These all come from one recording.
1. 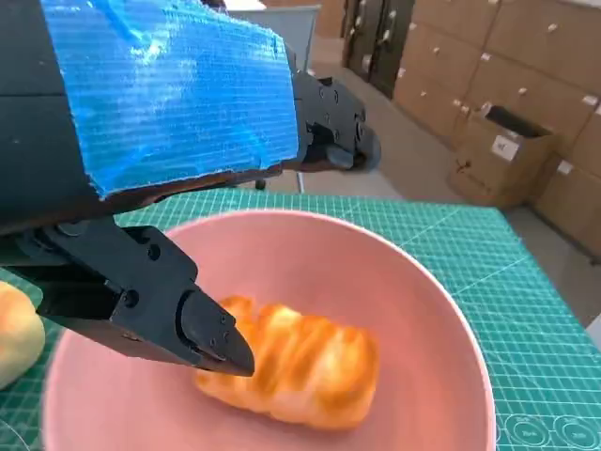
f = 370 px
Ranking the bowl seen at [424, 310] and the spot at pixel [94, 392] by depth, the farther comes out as the bowl seen at [424, 310].
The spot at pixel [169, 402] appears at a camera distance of 7.9 inches.
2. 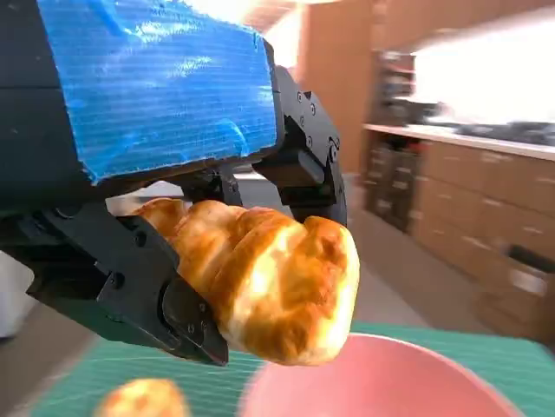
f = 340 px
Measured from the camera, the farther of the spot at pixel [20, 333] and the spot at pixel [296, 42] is the spot at pixel [296, 42].
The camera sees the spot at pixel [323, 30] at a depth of 136.1 inches.
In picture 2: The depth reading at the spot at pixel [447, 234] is 90.4 inches.
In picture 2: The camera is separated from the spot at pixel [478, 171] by 81.4 inches.
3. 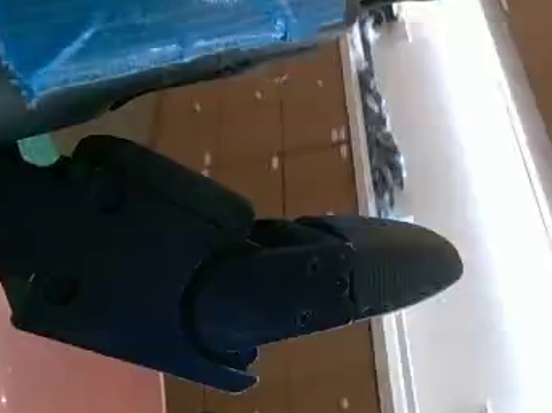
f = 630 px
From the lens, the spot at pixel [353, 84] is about 102.0 inches away.
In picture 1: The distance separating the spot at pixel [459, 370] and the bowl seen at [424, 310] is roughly 1.6 inches.
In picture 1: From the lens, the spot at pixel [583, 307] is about 50.2 inches away.
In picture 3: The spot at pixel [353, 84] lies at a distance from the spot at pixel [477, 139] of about 22.8 inches.
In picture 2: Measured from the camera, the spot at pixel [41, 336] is 56.2 inches away.
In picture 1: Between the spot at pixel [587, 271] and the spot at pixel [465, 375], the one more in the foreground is the spot at pixel [465, 375].
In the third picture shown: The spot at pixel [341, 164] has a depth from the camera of 92.3 inches.
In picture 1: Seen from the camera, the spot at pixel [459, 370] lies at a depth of 7.2 inches.
